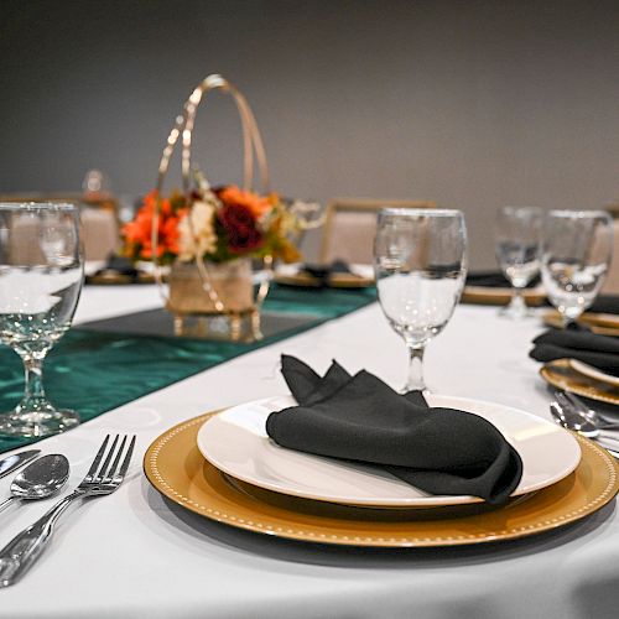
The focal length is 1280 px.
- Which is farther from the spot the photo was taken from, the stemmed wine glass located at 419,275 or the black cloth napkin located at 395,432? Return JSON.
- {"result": "stemmed wine glass"}
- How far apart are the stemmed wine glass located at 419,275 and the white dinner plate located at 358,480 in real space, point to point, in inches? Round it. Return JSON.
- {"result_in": 12}
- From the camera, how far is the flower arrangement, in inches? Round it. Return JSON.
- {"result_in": 59}
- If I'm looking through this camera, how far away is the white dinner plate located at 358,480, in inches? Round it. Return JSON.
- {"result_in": 36}
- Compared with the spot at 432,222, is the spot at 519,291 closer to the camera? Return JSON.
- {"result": false}
